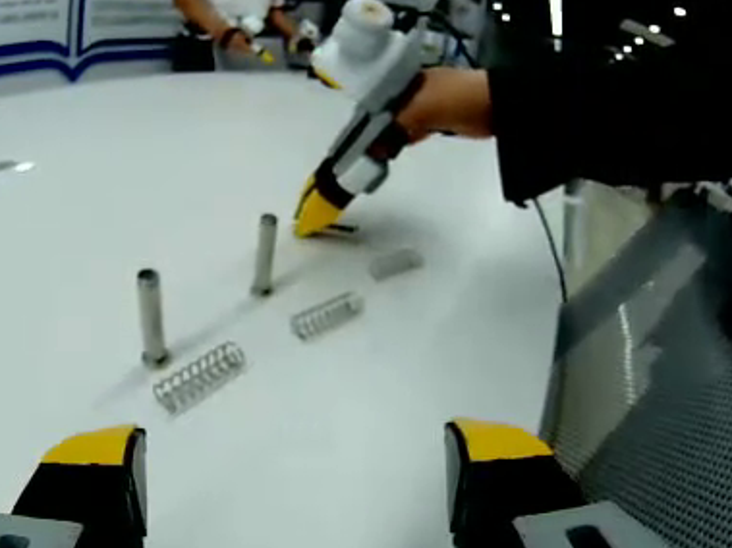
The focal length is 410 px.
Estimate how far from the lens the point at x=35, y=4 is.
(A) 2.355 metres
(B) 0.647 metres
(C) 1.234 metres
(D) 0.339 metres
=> C
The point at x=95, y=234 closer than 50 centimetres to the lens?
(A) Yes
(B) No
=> A
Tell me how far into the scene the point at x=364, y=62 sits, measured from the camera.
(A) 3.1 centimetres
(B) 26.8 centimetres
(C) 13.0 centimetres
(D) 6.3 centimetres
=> B
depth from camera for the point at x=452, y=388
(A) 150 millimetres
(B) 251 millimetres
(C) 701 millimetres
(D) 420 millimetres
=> B
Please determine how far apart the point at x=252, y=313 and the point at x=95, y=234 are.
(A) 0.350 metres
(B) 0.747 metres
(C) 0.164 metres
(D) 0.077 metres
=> C
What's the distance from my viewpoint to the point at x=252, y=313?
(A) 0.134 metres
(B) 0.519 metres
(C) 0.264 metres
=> C
